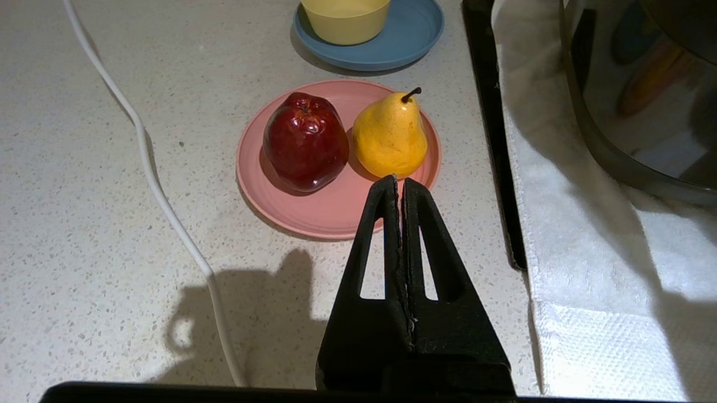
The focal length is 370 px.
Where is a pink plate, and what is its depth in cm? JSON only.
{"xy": [320, 214], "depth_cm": 32.2}
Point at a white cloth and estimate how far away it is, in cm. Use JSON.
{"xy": [620, 245], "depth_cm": 31.4}
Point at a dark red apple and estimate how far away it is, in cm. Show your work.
Location: (305, 133)
Opposite edges: (282, 103), (331, 180)
Size in pixels = sqrt((331 - 282)^2 + (180 - 103)^2) = 91 px
Physical size ≈ 7.3 cm
Depth = focal length * physical size / size in pixels = 370 * 7.3 / 91 = 29.7 cm
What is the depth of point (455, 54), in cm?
46.8
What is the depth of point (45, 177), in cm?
34.1
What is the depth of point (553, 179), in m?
0.353
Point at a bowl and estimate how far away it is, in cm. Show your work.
Location: (347, 21)
Opposite edges: (310, 22), (385, 22)
Size in pixels = 385 - 310 = 75 px
Physical size ≈ 9.4 cm
Depth = focal length * physical size / size in pixels = 370 * 9.4 / 75 = 46.4 cm
